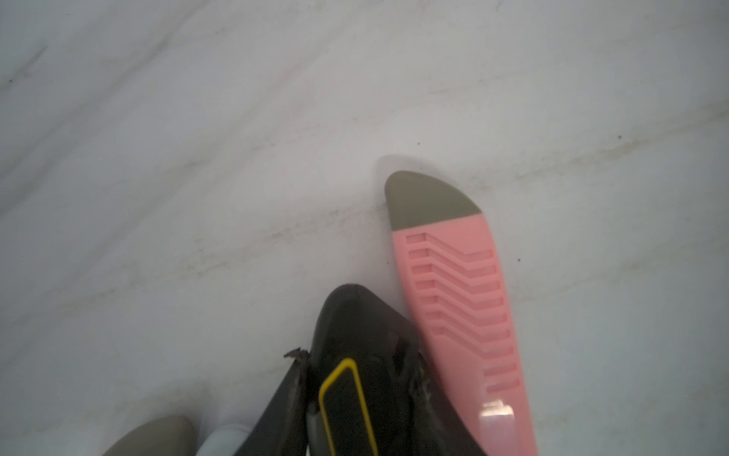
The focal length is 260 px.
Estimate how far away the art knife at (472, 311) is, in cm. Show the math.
Real size ≈ 3.1 cm
Endpoints: (417, 326), (509, 302)
Apparent size = sqrt((509 - 417)^2 + (326 - 302)^2) = 95 px
Depth = focal length * real size / apparent size = 260 * 3.1 / 95 = 8.5 cm
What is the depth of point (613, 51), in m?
0.10
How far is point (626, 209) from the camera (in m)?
0.10
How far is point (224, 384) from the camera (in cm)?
10.0
